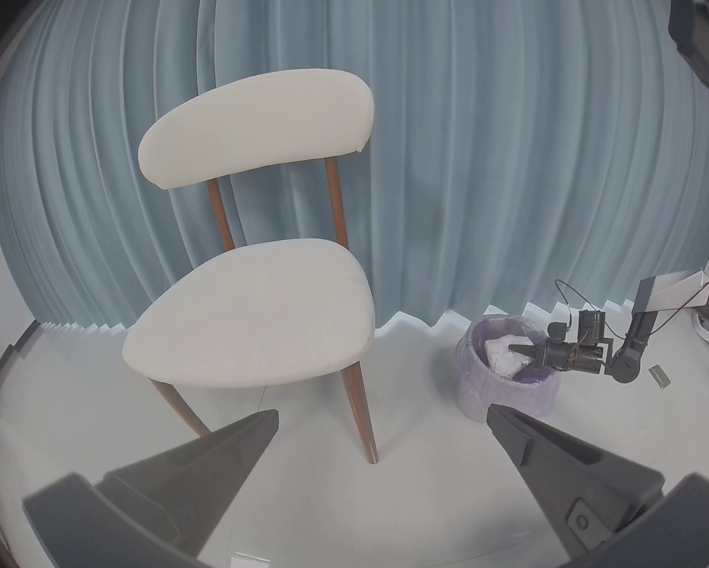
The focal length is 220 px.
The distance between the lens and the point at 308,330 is two hundred fifty-seven millimetres.
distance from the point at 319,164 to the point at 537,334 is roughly seven hundred five millimetres
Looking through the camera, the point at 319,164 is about five hundred fifty-three millimetres away.
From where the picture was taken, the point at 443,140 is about four hundred ninety millimetres away.
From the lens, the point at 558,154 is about four hundred fifty-four millimetres away.
